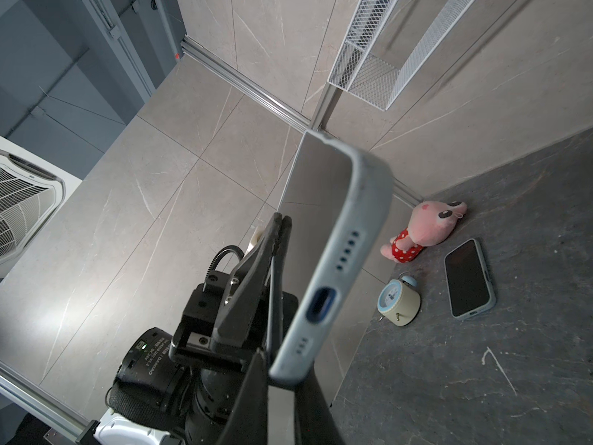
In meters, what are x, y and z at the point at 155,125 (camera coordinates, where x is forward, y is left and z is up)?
(0.778, 0.458, 0.294)

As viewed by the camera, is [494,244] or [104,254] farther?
[104,254]

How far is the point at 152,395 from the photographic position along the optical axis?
7.55 inches

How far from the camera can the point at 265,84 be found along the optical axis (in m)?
0.82

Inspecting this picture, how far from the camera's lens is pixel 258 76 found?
79.9 cm

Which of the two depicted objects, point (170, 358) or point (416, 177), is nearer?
point (170, 358)

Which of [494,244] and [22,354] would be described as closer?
[494,244]

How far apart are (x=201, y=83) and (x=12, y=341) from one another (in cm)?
88.3

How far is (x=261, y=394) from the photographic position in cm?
7.0

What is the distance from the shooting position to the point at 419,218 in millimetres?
598

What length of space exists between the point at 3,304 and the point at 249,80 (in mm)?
937

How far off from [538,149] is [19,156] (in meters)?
2.52

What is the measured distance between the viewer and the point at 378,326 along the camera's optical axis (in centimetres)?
65.7

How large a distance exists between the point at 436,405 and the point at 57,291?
92.1 cm

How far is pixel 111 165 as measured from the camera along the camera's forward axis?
731 millimetres

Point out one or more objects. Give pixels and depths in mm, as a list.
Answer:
- case [350, 238]: 61 mm

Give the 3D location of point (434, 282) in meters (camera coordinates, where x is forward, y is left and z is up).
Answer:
(0.562, -0.298, -0.122)

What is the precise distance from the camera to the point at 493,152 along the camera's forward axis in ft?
1.94
